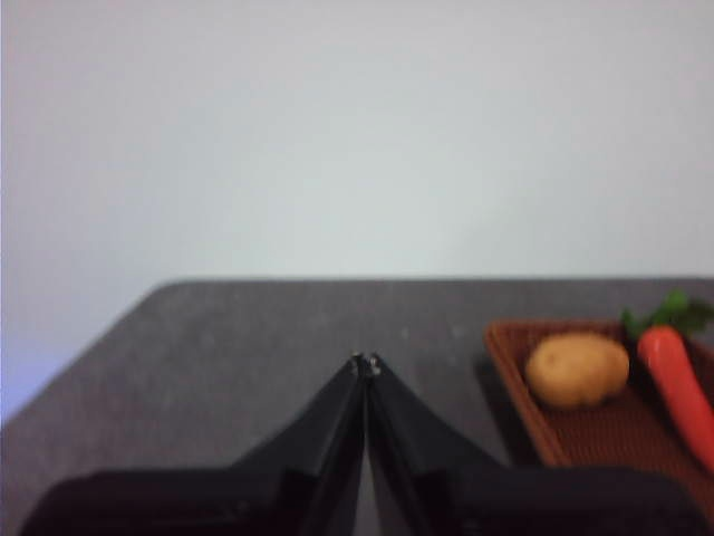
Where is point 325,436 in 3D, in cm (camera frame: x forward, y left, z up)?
(8.9, 0.7, -2.9)

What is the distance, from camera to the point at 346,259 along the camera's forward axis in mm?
779

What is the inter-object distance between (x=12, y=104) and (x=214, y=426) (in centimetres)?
56.0

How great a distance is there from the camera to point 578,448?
399 millimetres

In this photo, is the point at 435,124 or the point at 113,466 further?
the point at 435,124

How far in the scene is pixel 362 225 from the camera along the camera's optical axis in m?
0.761

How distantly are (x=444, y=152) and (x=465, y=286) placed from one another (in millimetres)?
201

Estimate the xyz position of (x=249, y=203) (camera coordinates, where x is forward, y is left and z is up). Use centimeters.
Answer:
(74.6, 17.1, 9.6)

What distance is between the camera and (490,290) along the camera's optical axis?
74.7 centimetres

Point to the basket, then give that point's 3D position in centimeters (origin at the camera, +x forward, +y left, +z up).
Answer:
[523,403], at (36.7, -11.5, -9.8)

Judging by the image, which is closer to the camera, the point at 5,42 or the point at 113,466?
the point at 113,466

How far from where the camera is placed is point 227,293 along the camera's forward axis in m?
0.744

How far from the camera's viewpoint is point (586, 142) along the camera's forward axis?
73.2 centimetres

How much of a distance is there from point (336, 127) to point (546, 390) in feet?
1.499

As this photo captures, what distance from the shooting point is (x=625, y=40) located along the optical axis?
0.689m

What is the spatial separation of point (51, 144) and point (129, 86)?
0.141m

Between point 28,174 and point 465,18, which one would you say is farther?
point 28,174

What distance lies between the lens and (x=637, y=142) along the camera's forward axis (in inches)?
28.92
